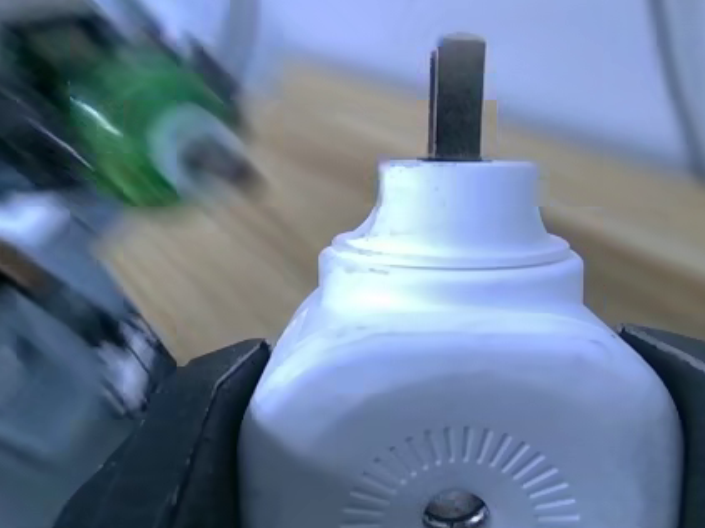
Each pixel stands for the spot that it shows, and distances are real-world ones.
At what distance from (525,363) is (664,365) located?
25 millimetres

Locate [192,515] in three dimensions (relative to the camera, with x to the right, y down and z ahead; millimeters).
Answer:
(-16, 25, 65)

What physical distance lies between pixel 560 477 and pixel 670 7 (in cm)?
29.5

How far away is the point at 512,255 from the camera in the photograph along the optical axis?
81 millimetres

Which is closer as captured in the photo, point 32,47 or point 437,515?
point 437,515

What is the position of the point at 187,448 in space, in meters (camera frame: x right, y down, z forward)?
(-0.018, 0.020, 0.070)

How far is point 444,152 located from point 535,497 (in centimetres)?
4.7

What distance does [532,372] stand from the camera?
0.246 feet

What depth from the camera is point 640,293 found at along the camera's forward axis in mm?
320

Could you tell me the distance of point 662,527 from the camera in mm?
78

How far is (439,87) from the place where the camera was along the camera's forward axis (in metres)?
0.091

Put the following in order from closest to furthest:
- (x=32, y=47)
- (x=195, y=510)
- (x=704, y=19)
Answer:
(x=195, y=510)
(x=32, y=47)
(x=704, y=19)

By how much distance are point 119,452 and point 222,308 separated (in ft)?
1.341

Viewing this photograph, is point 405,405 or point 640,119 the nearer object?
point 405,405

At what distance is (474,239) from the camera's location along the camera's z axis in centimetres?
8.2

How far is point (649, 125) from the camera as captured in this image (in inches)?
15.01

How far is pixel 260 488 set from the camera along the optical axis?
0.078 meters

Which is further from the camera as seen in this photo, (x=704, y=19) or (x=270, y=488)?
(x=704, y=19)

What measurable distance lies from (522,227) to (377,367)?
2.7cm

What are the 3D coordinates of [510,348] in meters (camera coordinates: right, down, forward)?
(0.019, 0.010, 0.076)

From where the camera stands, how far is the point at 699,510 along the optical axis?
0.247ft

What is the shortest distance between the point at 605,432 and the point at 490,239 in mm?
27

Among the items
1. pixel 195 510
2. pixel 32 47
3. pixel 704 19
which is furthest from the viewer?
pixel 704 19
